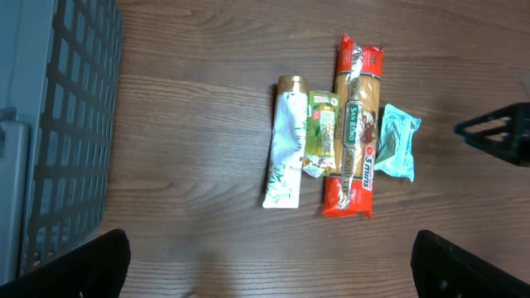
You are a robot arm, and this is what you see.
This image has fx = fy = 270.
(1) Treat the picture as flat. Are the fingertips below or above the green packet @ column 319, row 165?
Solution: Below.
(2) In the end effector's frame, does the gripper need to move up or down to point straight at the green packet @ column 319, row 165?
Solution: Down.
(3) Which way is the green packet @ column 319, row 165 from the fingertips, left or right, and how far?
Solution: Right by 3.3 inches.
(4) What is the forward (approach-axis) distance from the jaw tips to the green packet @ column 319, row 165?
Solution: 11.9 inches.
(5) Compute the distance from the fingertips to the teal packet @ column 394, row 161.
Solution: 17.1 inches.
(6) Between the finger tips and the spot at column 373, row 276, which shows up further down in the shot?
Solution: The spot at column 373, row 276.
